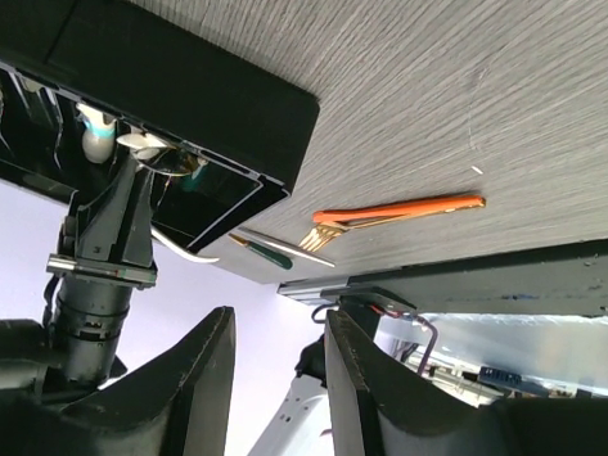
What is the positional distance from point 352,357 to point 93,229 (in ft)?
0.99

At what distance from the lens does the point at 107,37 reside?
21.2 centimetres

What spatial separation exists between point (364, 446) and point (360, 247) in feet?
1.39

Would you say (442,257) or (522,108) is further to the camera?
(442,257)

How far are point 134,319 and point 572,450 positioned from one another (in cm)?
95.4

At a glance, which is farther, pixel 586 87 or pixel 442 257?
pixel 442 257

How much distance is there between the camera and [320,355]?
0.68 meters

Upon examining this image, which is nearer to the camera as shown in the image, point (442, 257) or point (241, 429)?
point (442, 257)

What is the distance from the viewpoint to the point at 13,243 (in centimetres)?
85.6

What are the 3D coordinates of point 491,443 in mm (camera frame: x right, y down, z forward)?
(14, 16, 36)

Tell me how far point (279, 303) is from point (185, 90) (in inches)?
32.40

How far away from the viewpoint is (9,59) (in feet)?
0.65

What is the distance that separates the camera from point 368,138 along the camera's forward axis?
0.906ft

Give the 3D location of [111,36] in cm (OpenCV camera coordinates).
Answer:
(-8.2, -8.1, 21.3)

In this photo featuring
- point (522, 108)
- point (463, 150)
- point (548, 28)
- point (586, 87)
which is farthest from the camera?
point (463, 150)

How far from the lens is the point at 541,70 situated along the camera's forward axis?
0.19 meters

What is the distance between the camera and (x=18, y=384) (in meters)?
0.37

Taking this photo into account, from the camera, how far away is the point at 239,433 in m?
0.95

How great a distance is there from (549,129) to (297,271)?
52.7cm

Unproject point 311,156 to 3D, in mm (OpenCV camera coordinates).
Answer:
(5, -46, 324)

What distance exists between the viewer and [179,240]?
487 mm

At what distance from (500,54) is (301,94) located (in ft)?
0.32

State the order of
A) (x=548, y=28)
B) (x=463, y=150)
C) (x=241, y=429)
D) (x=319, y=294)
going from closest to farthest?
(x=548, y=28) → (x=463, y=150) → (x=319, y=294) → (x=241, y=429)
